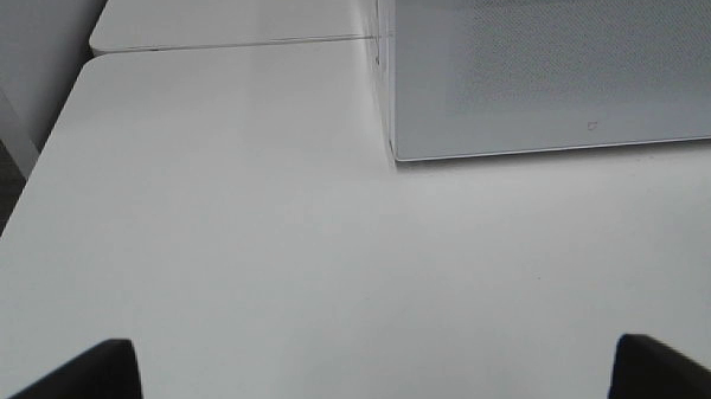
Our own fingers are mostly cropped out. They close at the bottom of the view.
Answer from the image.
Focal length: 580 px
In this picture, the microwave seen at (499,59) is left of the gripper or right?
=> right
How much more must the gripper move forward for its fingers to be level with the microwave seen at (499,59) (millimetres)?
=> 372mm
